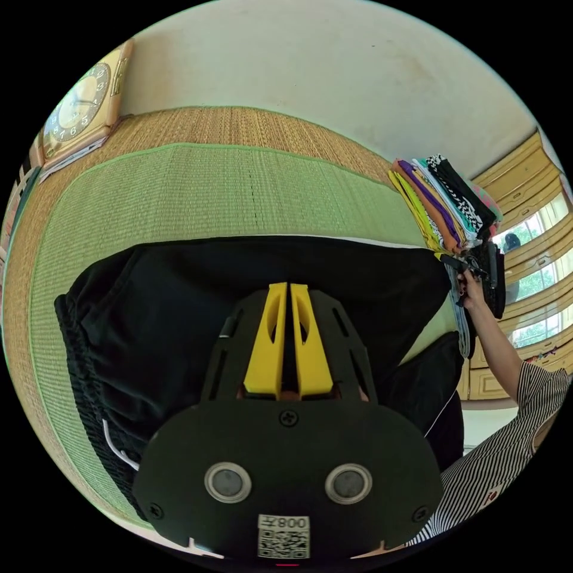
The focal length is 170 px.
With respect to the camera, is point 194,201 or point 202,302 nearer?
point 202,302

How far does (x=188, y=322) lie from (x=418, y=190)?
85.5 centimetres

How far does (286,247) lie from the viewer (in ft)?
0.761

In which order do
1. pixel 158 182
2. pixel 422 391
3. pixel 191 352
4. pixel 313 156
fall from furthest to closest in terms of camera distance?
1. pixel 313 156
2. pixel 422 391
3. pixel 158 182
4. pixel 191 352

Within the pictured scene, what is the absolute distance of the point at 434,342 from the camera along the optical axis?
0.362 metres

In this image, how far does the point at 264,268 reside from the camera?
0.209 meters

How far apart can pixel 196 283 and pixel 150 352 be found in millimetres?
96

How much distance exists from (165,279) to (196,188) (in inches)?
6.69

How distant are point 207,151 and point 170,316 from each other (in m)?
0.331

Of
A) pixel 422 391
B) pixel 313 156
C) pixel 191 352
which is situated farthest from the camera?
pixel 313 156

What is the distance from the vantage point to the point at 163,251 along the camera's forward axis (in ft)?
0.548

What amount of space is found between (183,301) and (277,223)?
0.615 feet

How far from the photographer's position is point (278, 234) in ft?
0.851

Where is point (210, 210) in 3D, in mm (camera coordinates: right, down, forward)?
(-120, -127, 227)

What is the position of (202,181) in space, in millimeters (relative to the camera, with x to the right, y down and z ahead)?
(-150, -193, 232)

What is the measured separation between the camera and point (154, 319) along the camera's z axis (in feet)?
0.497

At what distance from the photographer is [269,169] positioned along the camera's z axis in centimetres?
29.1

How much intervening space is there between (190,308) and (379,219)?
1.589 ft

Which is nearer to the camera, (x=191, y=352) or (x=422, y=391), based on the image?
(x=191, y=352)

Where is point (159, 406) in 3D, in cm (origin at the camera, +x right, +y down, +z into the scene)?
(-13.7, 12.1, 12.0)

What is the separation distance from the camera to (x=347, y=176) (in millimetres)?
397

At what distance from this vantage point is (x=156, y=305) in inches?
6.08
